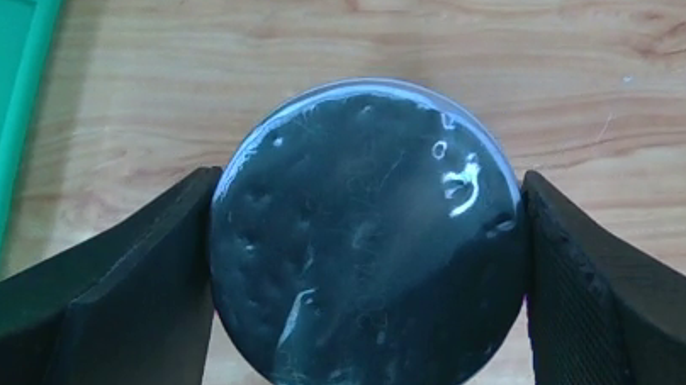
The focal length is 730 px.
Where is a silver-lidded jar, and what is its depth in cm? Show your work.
Pixel: (365, 241)
Edge pixels: (209, 262), (527, 230)
Size in pixels = √((527 - 209)² + (262 - 230)²) = 320 px
Actual size ≈ 5.5 cm
Depth = focal length × actual size / size in pixels = 730 × 5.5 / 320 = 12.5 cm
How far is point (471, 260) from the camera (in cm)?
12.4
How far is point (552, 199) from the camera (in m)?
0.123
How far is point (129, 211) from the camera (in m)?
0.299
